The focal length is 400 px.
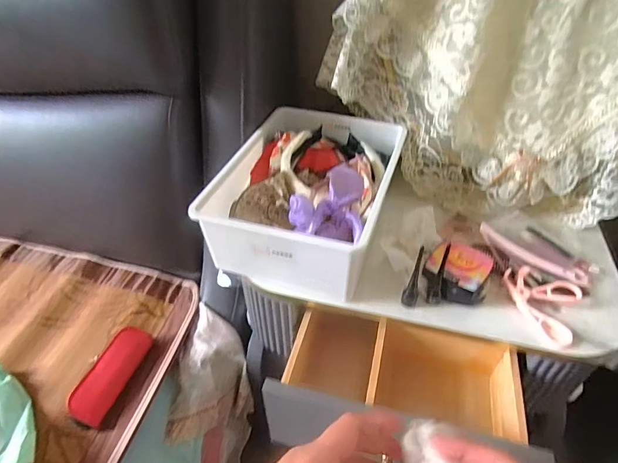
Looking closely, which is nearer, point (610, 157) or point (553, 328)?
point (553, 328)

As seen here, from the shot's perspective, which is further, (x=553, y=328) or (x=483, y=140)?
(x=483, y=140)

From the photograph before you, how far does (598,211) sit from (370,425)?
1.537ft

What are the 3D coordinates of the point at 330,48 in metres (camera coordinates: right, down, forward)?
(0.031, -0.267, 0.582)

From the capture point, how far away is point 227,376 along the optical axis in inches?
25.43

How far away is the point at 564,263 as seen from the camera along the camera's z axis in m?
0.513

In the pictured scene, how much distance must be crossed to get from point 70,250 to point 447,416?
0.736 metres

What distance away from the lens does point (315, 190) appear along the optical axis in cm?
49.4

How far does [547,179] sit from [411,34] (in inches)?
10.91

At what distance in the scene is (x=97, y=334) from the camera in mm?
644

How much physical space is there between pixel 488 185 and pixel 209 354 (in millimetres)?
498

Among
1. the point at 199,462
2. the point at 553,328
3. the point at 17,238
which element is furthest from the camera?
the point at 17,238

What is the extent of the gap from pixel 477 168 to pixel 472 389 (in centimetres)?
30.8

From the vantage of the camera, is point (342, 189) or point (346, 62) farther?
point (346, 62)

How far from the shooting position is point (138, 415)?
0.557 meters

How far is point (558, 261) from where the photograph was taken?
1.693ft

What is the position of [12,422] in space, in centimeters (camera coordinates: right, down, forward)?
(-39.0, 25.2, 52.3)

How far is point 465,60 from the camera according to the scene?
0.512m

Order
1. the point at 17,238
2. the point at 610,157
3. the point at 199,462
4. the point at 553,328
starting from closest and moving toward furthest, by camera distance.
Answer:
the point at 553,328 < the point at 610,157 < the point at 199,462 < the point at 17,238

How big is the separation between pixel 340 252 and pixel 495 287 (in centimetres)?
22.5

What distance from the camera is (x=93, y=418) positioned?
1.767 ft

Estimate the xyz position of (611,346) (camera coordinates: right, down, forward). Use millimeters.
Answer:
(333, 126, 438)

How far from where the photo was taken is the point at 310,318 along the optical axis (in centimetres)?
51.8
